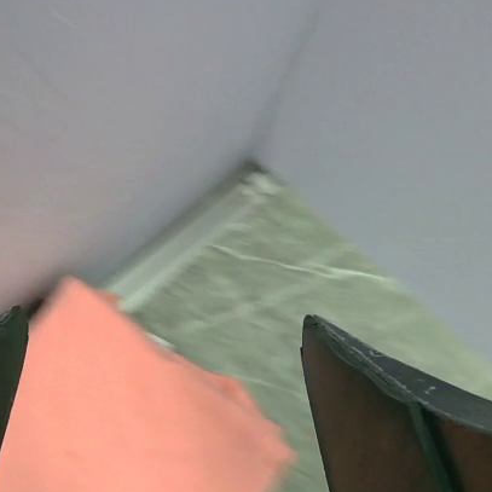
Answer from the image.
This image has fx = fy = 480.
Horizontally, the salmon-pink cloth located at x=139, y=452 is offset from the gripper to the left.
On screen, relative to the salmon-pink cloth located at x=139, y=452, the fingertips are higher.
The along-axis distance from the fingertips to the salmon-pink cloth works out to 46 millimetres.
